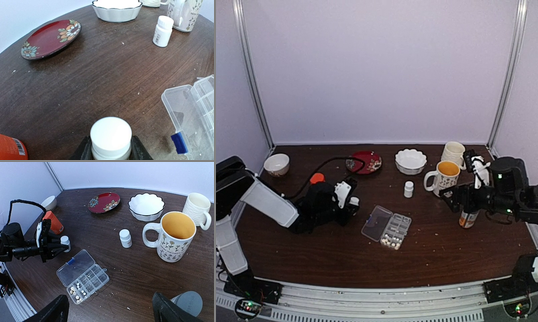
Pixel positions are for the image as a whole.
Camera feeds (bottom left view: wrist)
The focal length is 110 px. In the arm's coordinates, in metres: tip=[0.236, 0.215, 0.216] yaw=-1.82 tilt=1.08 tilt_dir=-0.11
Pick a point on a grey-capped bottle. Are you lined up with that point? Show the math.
Grey-capped bottle: pixel (189, 302)
Spot straight below the gripper: (131, 309)
Offset right in the image ~ 0.111 m
Offset up in the image ~ -0.014 m, ignoring height (the point only appears above the landing spot because of the viewpoint)
Image right, in the arm's axes = (cos(yaw), sin(yaw)) = (cos(-1.82), sin(-1.82)) = (-0.247, -0.969)
Image up, in the arm's axes = (-sin(yaw), cos(yaw)) = (0.969, -0.247)
Move = offset right * image right + offset up * image up = 0.111 * (-0.247, -0.969) + (-0.014) * (0.969, -0.247) = (-0.041, -0.104) m
Target = tip + move = (0.236, 0.215) + (-0.041, -0.104) = (0.195, 0.111) m
Length of the move = sqrt((-0.041)**2 + (-0.104)**2) = 0.112 m
Lined up (within 0.02 m)? 0.112 >= 0.02, so no
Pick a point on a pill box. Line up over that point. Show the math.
Pill box: pixel (75, 267)
Spot straight below the gripper: (131, 309)
Offset right in the image ~ -0.171 m
Offset up in the image ~ 0.135 m
Image right, in the arm's axes = (cos(yaw), sin(yaw)) = (cos(-1.82), sin(-1.82)) = (-0.247, -0.969)
Image up, in the arm's axes = (-sin(yaw), cos(yaw)) = (0.969, -0.247)
Move = offset right * image right + offset up * image up = -0.171 * (-0.247, -0.969) + 0.135 * (0.969, -0.247) = (0.173, 0.132) m
Target = tip + move = (0.236, 0.215) + (0.173, 0.132) = (0.409, 0.347) m
Length of the move = sqrt(0.173**2 + 0.132**2) = 0.218 m
Already lined up (within 0.02 m)? 0.218 >= 0.02, so no
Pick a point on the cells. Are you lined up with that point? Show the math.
Cells: pixel (97, 277)
Spot straight below the gripper: (131, 309)
Offset right in the image ~ -0.092 m
Offset up in the image ~ 0.098 m
Image right, in the arm's axes = (cos(yaw), sin(yaw)) = (cos(-1.82), sin(-1.82)) = (-0.247, -0.969)
Image up, in the arm's axes = (-sin(yaw), cos(yaw)) = (0.969, -0.247)
Move = offset right * image right + offset up * image up = -0.092 * (-0.247, -0.969) + 0.098 * (0.969, -0.247) = (0.118, 0.065) m
Target = tip + move = (0.236, 0.215) + (0.118, 0.065) = (0.354, 0.280) m
Length of the move = sqrt(0.118**2 + 0.065**2) = 0.135 m
Lined up (within 0.02 m)? 0.135 >= 0.02, so no
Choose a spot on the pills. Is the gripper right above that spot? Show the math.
Pills: pixel (75, 292)
Spot straight below the gripper: (131, 309)
Offset right in the image ~ -0.160 m
Offset up in the image ~ 0.052 m
Image right, in the arm's axes = (cos(yaw), sin(yaw)) = (cos(-1.82), sin(-1.82)) = (-0.247, -0.969)
Image up, in the arm's axes = (-sin(yaw), cos(yaw)) = (0.969, -0.247)
Move = offset right * image right + offset up * image up = -0.160 * (-0.247, -0.969) + 0.052 * (0.969, -0.247) = (0.090, 0.142) m
Target = tip + move = (0.236, 0.215) + (0.090, 0.142) = (0.326, 0.357) m
Length of the move = sqrt(0.090**2 + 0.142**2) = 0.168 m
Lined up (within 0.02 m)? 0.168 >= 0.02, so no
